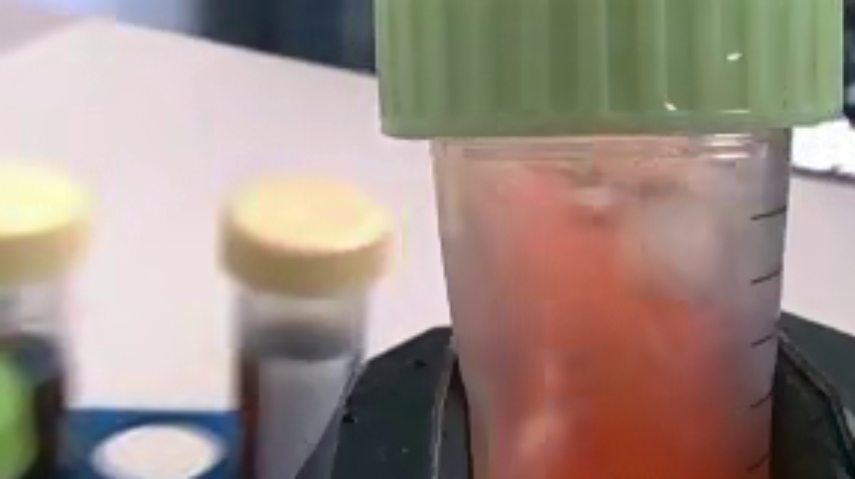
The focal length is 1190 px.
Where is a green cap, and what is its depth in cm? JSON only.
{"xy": [600, 37], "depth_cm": 7.3}
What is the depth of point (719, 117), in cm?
7.4
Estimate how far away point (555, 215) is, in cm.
7.8
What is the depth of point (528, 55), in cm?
7.4
